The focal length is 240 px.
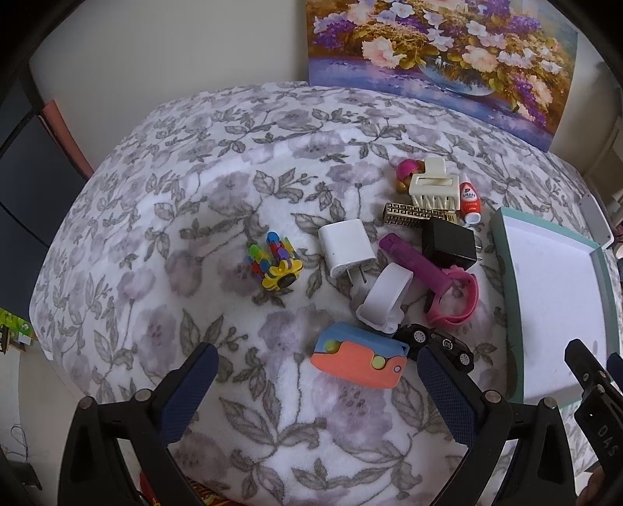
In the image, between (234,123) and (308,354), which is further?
(234,123)

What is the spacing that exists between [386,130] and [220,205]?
0.26 metres

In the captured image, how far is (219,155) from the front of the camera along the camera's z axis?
1.017 ft

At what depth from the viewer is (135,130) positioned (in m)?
0.43

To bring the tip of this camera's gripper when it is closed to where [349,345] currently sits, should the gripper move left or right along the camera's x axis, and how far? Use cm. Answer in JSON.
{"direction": "right", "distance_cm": 2.5}

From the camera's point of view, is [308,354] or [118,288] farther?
[118,288]

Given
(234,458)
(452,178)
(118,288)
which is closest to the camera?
(234,458)

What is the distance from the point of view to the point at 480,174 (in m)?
0.26

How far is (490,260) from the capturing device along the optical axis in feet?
0.71

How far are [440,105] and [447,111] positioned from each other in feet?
0.09

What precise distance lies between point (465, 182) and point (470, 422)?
0.28m

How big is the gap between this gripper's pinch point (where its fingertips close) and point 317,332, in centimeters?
7.0

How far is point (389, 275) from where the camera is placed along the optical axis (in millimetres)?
166

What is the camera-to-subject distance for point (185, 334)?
20.2 centimetres

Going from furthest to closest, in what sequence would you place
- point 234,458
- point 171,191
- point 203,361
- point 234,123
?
point 234,123 → point 171,191 → point 234,458 → point 203,361

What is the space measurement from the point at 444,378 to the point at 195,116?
0.58 meters

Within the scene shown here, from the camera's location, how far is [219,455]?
0.503 ft

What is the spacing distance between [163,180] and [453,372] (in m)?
0.41

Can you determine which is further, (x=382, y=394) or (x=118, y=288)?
(x=118, y=288)

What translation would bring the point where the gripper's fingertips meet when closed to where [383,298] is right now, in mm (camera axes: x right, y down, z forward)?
(47, -18, 29)

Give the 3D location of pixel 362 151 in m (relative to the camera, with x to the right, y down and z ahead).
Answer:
(0.064, -0.166, 0.289)

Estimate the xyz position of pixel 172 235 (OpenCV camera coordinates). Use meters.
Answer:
(-0.174, -0.047, 0.252)

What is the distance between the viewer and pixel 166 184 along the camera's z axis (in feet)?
0.94

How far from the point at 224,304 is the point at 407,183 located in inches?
9.04

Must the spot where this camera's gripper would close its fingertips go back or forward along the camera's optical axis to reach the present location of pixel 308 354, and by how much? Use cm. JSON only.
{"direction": "forward", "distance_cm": 6.1}

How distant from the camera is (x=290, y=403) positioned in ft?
0.57

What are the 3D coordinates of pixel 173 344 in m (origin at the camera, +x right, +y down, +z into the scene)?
(-0.139, 0.069, 0.199)
